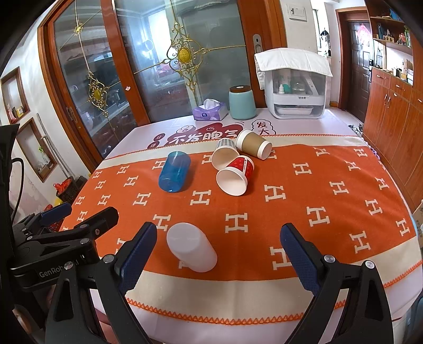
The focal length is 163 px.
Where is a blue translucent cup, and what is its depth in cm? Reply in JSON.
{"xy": [174, 171], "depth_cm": 40.3}
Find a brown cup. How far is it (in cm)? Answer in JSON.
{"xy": [254, 144], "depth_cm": 43.0}
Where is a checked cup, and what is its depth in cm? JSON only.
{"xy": [223, 153], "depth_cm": 41.7}
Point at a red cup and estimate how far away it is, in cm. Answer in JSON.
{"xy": [235, 175], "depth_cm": 35.1}
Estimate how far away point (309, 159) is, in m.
0.420
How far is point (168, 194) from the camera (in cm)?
42.1
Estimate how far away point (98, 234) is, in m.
0.106
